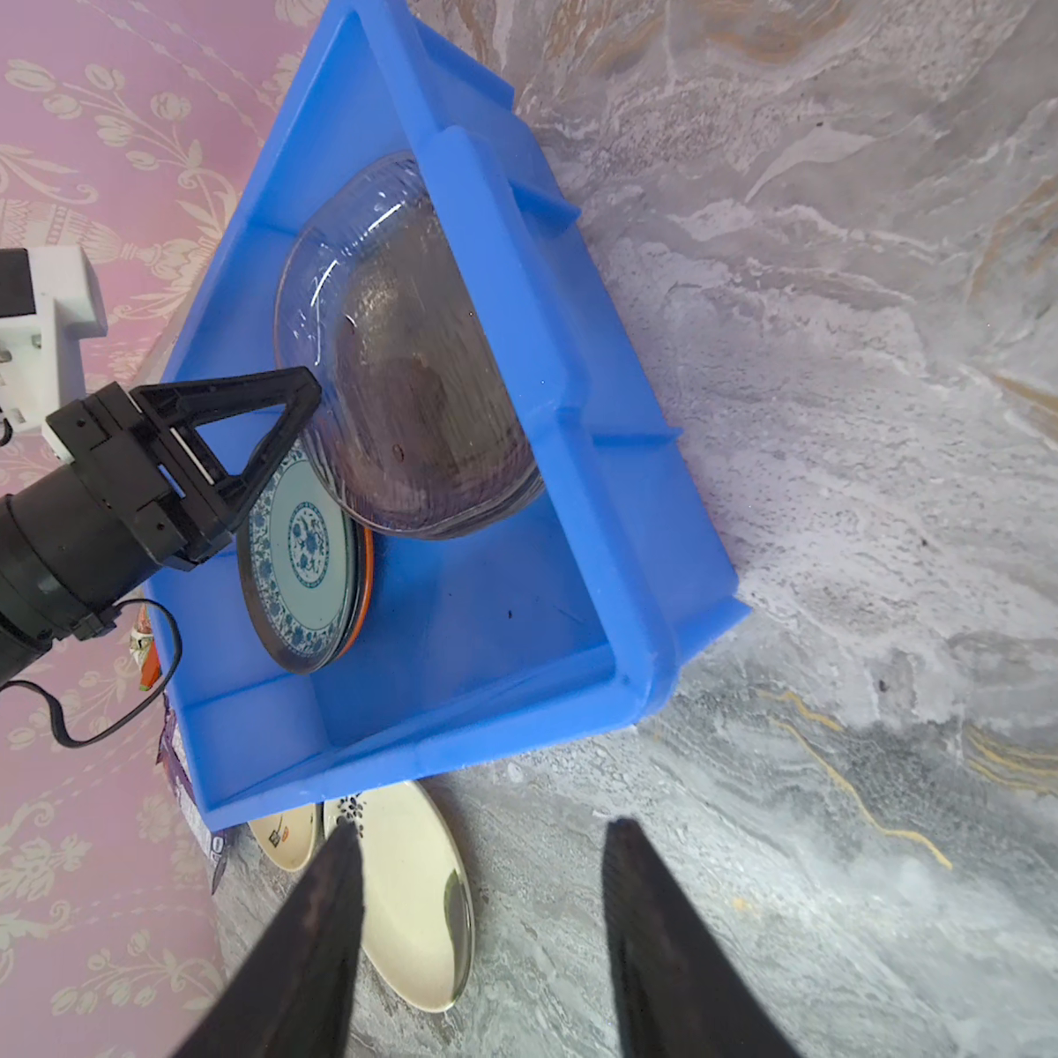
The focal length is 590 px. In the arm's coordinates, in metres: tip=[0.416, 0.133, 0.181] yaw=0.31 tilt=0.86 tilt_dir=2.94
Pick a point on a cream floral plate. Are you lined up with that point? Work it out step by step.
Cream floral plate: pixel (419, 912)
Where the gripper would land, going straight down: (805, 635)
Error right in the picture ~ -0.221 m
Error up in the picture ~ -0.217 m
Picture right, in the arm's axes = (cos(yaw), sin(yaw)) = (cos(0.31), sin(0.31)) = (0.952, 0.305)
Picture up, in the arm's axes = (-sin(yaw), cos(yaw)) = (-0.305, 0.952)
Move = error right * picture right + error up * picture up = -0.221 * (0.952, 0.305) + (-0.217) * (-0.305, 0.952) = (-0.144, -0.274) m
Goal = tip + move = (0.416, 0.133) + (-0.144, -0.274) = (0.272, -0.141) m
Length of the move = sqrt((-0.144)**2 + (-0.274)**2) = 0.310 m
Lined up (within 0.02 m)? 0.310 >= 0.02, so no
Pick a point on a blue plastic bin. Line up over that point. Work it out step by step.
Blue plastic bin: pixel (537, 626)
Where the gripper would land, going straight down: (805, 635)
Error right in the picture ~ -0.117 m
Error up in the picture ~ -0.018 m
Picture right, in the arm's axes = (cos(yaw), sin(yaw)) = (cos(0.31), sin(0.31)) = (0.952, 0.305)
Picture up, in the arm's axes = (-sin(yaw), cos(yaw)) = (-0.305, 0.952)
Move = error right * picture right + error up * picture up = -0.117 * (0.952, 0.305) + (-0.018) * (-0.305, 0.952) = (-0.106, -0.053) m
Goal = tip + move = (0.416, 0.133) + (-0.106, -0.053) = (0.310, 0.080) m
Length of the move = sqrt((-0.106)**2 + (-0.053)**2) = 0.119 m
Lined up to begin with (within 0.02 m)? 0.119 >= 0.02, so no
